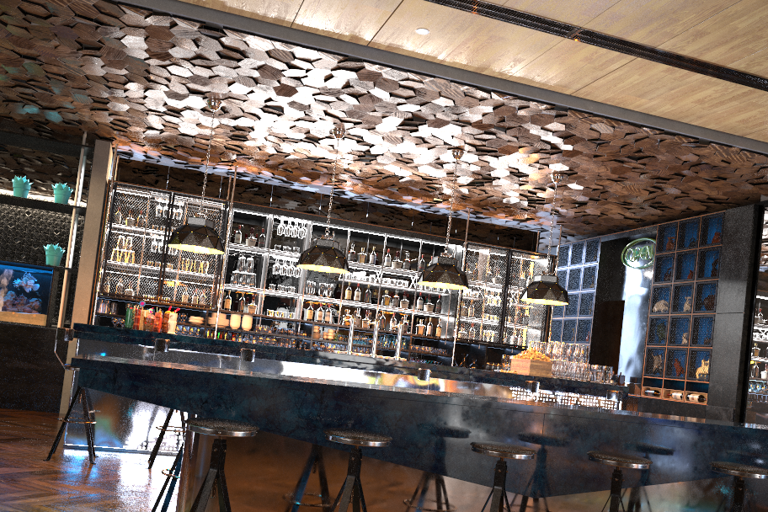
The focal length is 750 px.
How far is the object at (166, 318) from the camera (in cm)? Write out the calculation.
Opposite edges: (169, 306), (164, 332)
Physical size ~ 26.6 cm
Size in pixels = sqrt((169 - 164)**2 + (332 - 306)**2) = 26 px
Distance from the camera = focal length * physical size / size in pixels = 750 * 26.6 / 26 = 767.3 cm
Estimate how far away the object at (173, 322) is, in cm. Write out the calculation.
Opposite edges: (176, 308), (172, 334)
Physical size ~ 25.4 cm
Size in pixels = sqrt((176 - 172)**2 + (334 - 308)**2) = 26 px
Distance from the camera = focal length * physical size / size in pixels = 750 * 25.4 / 26 = 732.7 cm
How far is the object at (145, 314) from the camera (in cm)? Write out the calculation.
Opposite edges: (145, 301), (143, 330)
Physical size ~ 29.1 cm
Size in pixels = sqrt((145 - 143)**2 + (330 - 301)**2) = 29 px
Distance from the camera = focal length * physical size / size in pixels = 750 * 29.1 / 29 = 752.6 cm
